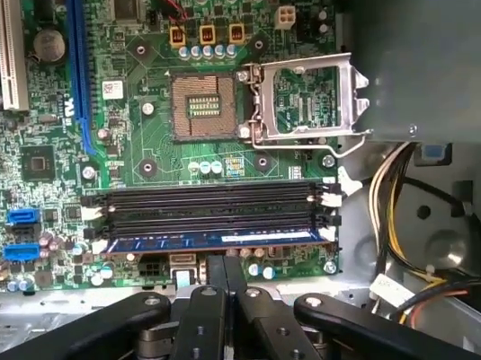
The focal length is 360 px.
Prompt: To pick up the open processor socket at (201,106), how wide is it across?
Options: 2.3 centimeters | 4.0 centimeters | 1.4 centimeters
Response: 4.0 centimeters

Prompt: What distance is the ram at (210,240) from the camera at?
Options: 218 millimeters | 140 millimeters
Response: 218 millimeters

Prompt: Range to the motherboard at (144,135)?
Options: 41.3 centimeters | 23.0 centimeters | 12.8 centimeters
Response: 23.0 centimeters

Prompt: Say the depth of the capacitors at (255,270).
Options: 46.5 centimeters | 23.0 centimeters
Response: 23.0 centimeters

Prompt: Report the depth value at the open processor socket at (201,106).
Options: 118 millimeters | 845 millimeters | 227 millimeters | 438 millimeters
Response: 227 millimeters

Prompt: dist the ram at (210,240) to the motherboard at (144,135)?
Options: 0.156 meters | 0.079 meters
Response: 0.079 meters

